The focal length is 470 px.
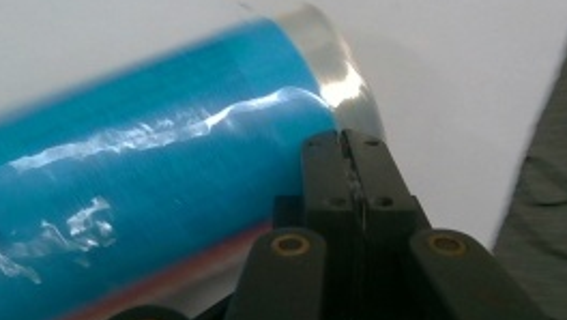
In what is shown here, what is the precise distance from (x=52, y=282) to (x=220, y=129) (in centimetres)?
5.8

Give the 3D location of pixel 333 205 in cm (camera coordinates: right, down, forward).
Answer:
(0.9, 0.8, 8.3)

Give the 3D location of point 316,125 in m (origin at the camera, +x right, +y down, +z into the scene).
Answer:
(0.009, -0.009, 0.123)

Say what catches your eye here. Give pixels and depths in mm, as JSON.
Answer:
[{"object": "roll", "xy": [93, 198], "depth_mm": 122}]

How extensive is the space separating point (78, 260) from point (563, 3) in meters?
0.21

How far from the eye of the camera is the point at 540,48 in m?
0.19

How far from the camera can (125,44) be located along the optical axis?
0.17m

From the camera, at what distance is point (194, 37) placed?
17.1cm

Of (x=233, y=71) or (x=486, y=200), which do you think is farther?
(x=486, y=200)

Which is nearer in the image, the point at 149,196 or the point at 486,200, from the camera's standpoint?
the point at 149,196

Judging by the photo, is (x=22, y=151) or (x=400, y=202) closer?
(x=400, y=202)

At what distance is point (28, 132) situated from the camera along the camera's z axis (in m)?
0.10

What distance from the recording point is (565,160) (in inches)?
35.67

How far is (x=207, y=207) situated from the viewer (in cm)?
13.0

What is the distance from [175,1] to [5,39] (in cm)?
5.9

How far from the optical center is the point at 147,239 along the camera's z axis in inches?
5.03

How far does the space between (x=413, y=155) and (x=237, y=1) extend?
0.290ft

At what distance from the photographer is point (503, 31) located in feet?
0.62
